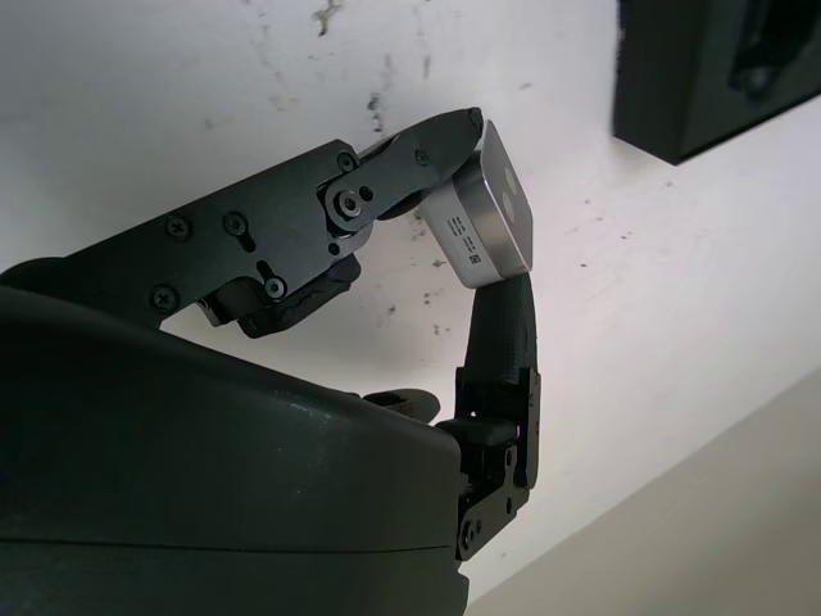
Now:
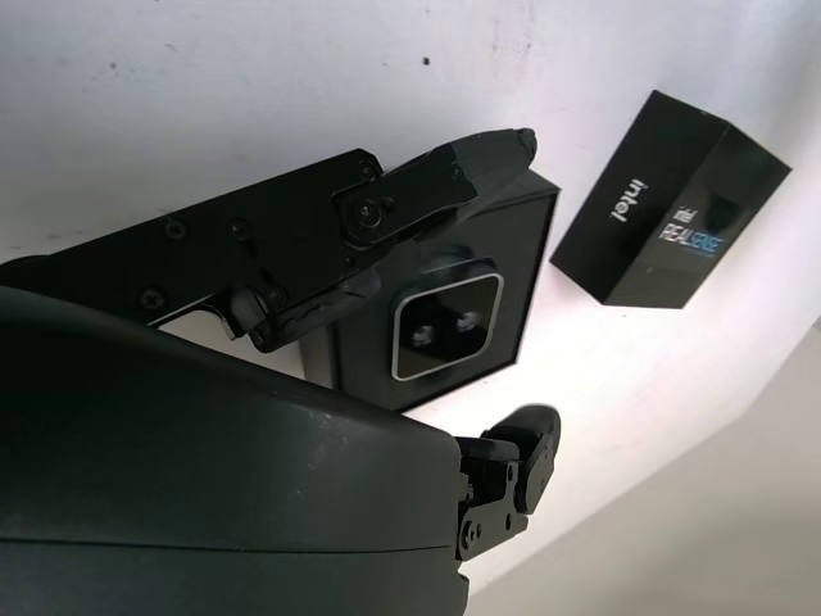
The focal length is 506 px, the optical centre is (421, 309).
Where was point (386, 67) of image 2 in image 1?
out of view
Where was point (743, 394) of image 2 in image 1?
out of view
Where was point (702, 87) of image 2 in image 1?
out of view
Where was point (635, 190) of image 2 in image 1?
out of view
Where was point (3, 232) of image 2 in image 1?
out of view
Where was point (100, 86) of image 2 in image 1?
out of view
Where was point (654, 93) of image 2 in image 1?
out of view
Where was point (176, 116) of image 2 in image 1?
out of view
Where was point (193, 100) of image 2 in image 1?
out of view
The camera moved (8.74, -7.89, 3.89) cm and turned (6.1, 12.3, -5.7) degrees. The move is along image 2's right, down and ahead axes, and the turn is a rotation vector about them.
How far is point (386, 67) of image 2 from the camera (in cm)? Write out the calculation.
In image 1: out of view, so can't triangulate
Estimated depth ~ 14.6 cm
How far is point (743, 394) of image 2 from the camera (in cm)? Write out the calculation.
In image 1: out of view, so can't triangulate
Estimated depth ~ 67.1 cm
